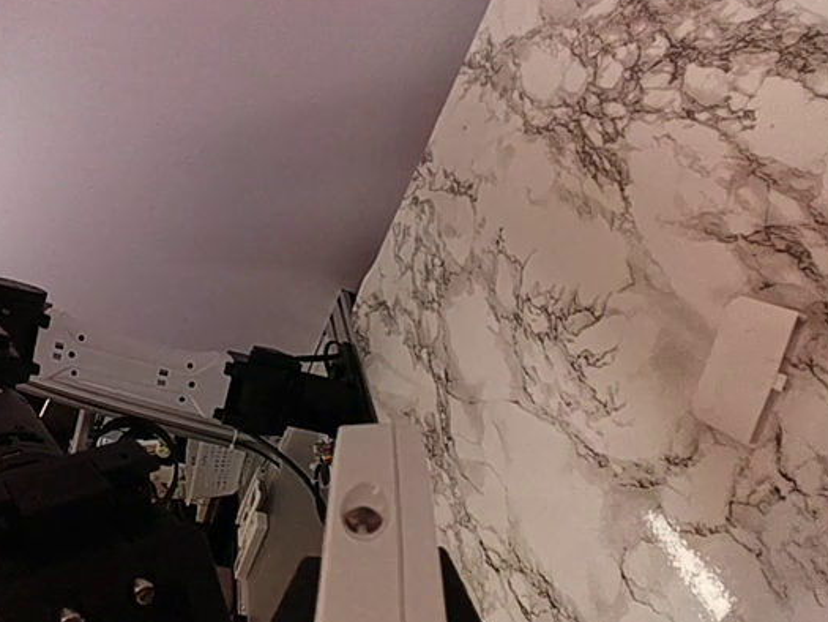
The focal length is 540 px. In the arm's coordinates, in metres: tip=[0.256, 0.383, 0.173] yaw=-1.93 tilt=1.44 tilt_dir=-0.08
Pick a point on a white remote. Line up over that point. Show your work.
White remote: pixel (369, 526)
Going straight down, the gripper lands at: (771, 572)
Gap right in the image ~ 0.016 m, after correcting for the viewing angle (in raw pixels, the point is left of the landing spot)
Gap up in the image ~ 0.003 m
Image right, in the arm's axes = (cos(yaw), sin(yaw)) = (cos(-1.93), sin(-1.93)) = (-0.352, -0.936)
Image up, in the arm's axes = (-sin(yaw), cos(yaw)) = (0.936, -0.352)
Move = gap right * image right + gap up * image up = 0.016 * (-0.352, -0.936) + 0.003 * (0.936, -0.352) = (-0.003, -0.016) m
Goal = tip + move = (0.256, 0.383) + (-0.003, -0.016) = (0.253, 0.367) m
Length of the move = sqrt((-0.003)**2 + (-0.016)**2) = 0.016 m
Lined up before moving (within 0.02 m)? 0.016 < 0.02, so yes
